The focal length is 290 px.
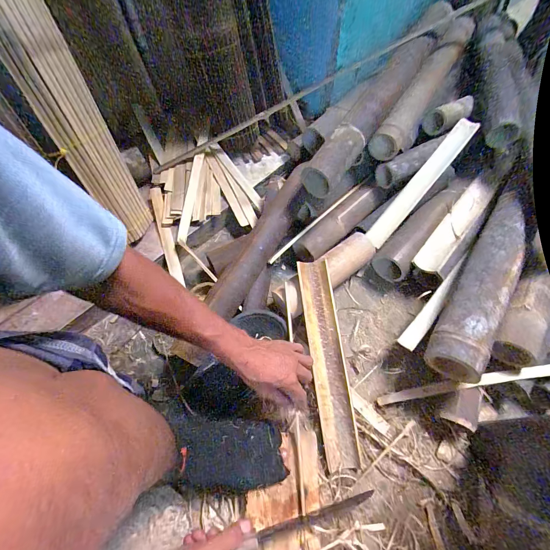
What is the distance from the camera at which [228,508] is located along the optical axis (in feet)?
1.56

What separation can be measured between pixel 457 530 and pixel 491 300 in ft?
1.17

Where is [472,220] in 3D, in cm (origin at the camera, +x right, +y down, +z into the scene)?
(42.6, -11.8, 63.2)

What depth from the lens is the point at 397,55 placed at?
684mm

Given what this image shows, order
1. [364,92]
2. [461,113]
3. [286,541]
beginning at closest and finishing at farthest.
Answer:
1. [286,541]
2. [461,113]
3. [364,92]

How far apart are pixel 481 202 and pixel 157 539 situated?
34.54 inches

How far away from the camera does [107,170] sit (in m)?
0.56

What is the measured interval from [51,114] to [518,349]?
825 mm

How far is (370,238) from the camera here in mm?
636

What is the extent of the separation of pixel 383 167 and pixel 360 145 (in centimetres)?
11.0

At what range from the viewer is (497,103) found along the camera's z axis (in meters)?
0.65

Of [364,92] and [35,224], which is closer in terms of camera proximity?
[35,224]

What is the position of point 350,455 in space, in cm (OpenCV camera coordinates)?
(12.9, 30.8, 50.0)

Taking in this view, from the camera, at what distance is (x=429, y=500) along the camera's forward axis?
47.1 cm

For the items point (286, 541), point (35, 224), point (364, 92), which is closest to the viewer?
point (35, 224)

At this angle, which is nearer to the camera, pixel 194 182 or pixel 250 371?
pixel 250 371

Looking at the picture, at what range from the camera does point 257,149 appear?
751 mm

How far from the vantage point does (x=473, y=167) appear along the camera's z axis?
66.8 centimetres

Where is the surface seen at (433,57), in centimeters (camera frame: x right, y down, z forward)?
(38.4, -52.6, 70.9)

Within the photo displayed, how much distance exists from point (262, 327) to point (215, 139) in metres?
0.46

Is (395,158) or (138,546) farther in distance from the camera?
(395,158)

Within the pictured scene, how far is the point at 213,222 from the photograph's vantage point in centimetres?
70.1

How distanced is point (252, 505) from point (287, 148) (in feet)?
2.42
